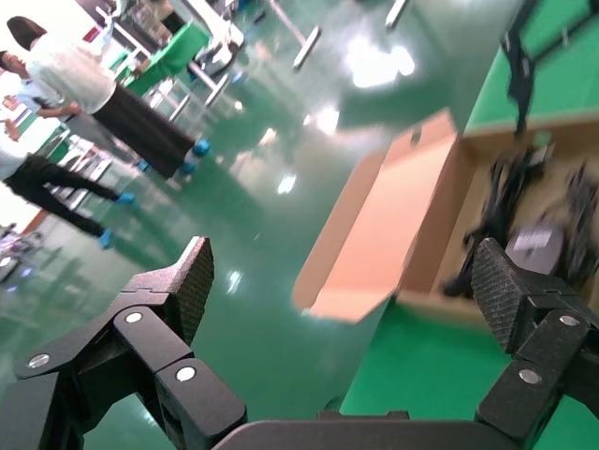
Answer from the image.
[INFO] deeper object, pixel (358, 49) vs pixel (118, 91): pixel (118, 91)
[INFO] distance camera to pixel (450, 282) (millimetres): 455
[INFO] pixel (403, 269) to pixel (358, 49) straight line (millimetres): 2699
